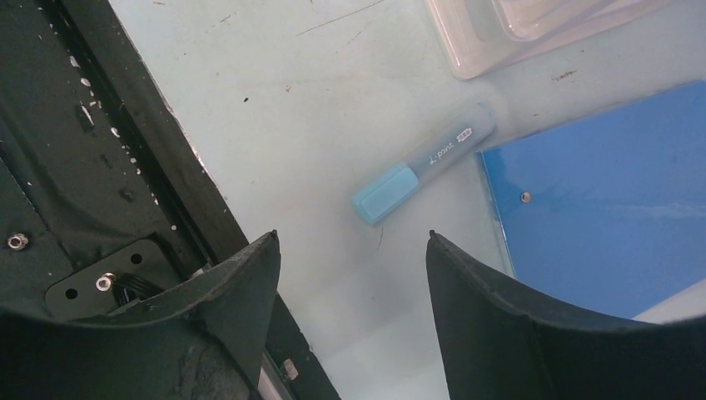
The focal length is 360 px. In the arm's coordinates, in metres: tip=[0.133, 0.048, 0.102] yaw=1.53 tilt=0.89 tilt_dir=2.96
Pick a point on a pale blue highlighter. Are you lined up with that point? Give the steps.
Pale blue highlighter: pixel (375, 200)
Spot straight below the gripper: (327, 222)
Offset right in the image: about 0.029 m
Offset up in the image: about 0.015 m
Image right, in the arm's axes = (cos(yaw), sin(yaw)) = (cos(1.53), sin(1.53)) = (0.041, 0.999)
Image up, in the arm's axes = (-sin(yaw), cos(yaw)) = (-0.999, 0.041)
Move = offset right * image right + offset up * image up = 0.029 * (0.041, 0.999) + 0.015 * (-0.999, 0.041) = (-0.014, 0.030) m
Target = tip + move = (0.133, 0.048) + (-0.014, 0.030) = (0.119, 0.078) m
Length of the move = sqrt((-0.014)^2 + 0.030^2) = 0.033 m
Lined up (within 0.02 m)? 0.033 >= 0.02, so no
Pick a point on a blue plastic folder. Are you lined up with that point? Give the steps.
Blue plastic folder: pixel (606, 229)
Spot straight below the gripper: (327, 222)
Offset right in the image: about 0.209 m
Offset up in the image: about -0.006 m
Image right, in the arm's axes = (cos(yaw), sin(yaw)) = (cos(1.53), sin(1.53)) = (0.041, 0.999)
Image up, in the arm's axes = (-sin(yaw), cos(yaw)) = (-0.999, 0.041)
Move = offset right * image right + offset up * image up = 0.209 * (0.041, 0.999) + (-0.006) * (-0.999, 0.041) = (0.015, 0.209) m
Target = tip + move = (0.133, 0.048) + (0.015, 0.209) = (0.148, 0.257) m
Length of the move = sqrt(0.015^2 + 0.209^2) = 0.210 m
Lined up (within 0.02 m)? 0.210 >= 0.02, so no
